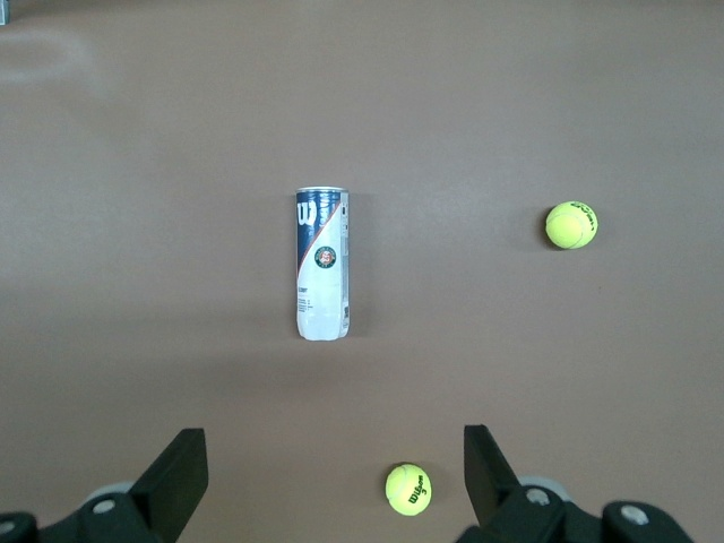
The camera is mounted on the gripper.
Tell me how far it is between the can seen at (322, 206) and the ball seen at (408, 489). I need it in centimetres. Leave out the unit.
41.5
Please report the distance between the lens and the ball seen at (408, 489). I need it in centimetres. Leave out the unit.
62.1
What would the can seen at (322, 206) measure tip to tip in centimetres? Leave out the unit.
20.5
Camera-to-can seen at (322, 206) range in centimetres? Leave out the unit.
57.7
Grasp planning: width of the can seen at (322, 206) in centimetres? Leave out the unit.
6.7
